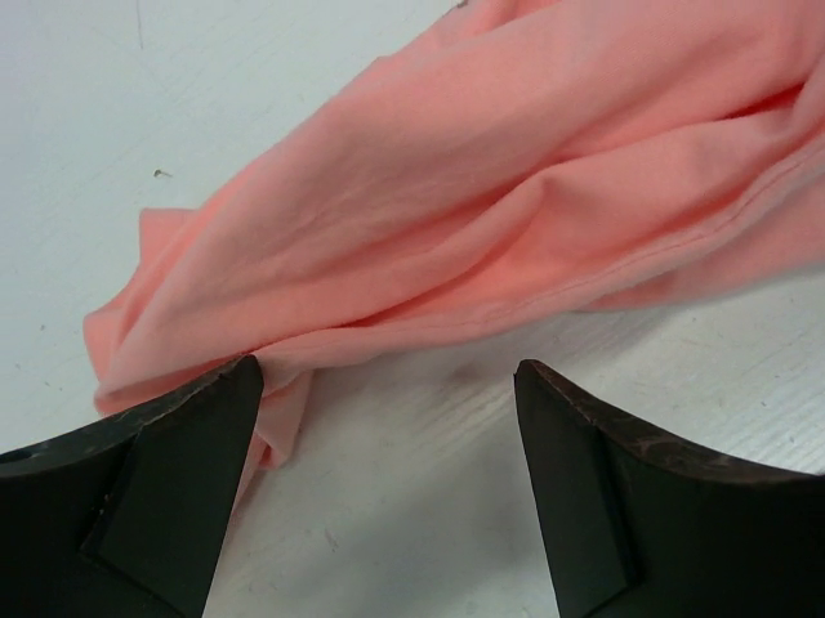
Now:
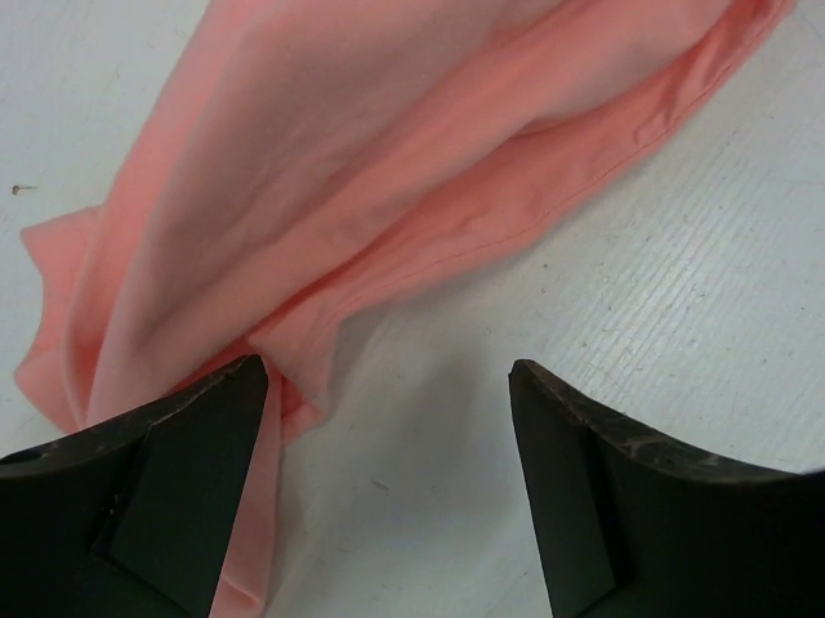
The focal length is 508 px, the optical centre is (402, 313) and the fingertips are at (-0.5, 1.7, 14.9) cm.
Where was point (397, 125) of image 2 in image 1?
[438, 215]
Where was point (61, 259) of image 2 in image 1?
[156, 241]
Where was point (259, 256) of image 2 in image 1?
[289, 290]
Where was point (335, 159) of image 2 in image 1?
[377, 230]
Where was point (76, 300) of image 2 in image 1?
[146, 277]
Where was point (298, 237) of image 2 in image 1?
[323, 280]
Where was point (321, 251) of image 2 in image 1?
[339, 299]
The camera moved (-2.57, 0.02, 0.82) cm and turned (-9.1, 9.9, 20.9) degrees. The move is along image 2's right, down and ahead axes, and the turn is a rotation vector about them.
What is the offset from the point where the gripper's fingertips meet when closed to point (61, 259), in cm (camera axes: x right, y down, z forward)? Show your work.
Match in image 1: (156, 241)
Lens distortion: small
Without the rotation = (156, 241) rotated by (9.1, -9.9, -20.9) degrees = (4, 269)
Disparity in x = 4 - 61 = -57 px
Pixels from centre = 4 - 402 = -398 px
Depth = (focal length · move right - pixels from centre · move ahead) / disparity = (508 · (-2.57) - (-398) · 0.82) / (-57) = (-1305.56 - (-326.36)) / (-57) = -979.2 / (-57) = 17.2 cm
Right of the camera ≈ -11.7 cm
Down from the camera ≈ -1.9 cm
From the fingertips = (right, down, depth) - fingertips = (-11.7, -1.9, 17.2) - (-0.5, 1.7, 14.9) = (-11.2, -3.6, 2.3) cm
Between the fingers? no
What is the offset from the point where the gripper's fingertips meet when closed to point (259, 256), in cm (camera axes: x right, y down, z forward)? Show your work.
Match in image 1: (289, 290)
Lens distortion: small
Without the rotation = (289, 290) rotated by (9.1, -9.9, -20.9) degrees = (176, 268)
Disparity in x = 176 - 259 = -83 px
Pixels from centre = 176 - 402 = -226 px
Depth = (focal length · move right - pixels from centre · move ahead) / disparity = (508 · (-2.57) - (-226) · 0.82) / (-83) = (-1305.56 - (-185.32)) / (-83) = -1120.24 / (-83) = 13.5 cm
Right of the camera = (x - centre x) · depth / focal length = (259 - 402) · 13.5 / 508 = -3.8 cm
Down from the camera = (y - centre y) · depth / focal length = (256 - 313) · 13.5 / 508 = -1.5 cm
From the fingertips = (right, down, depth) - fingertips = (-3.8, -1.5, 13.5) - (-0.5, 1.7, 14.9) = (-3.3, -3.2, -1.4) cm
Between the fingers? no
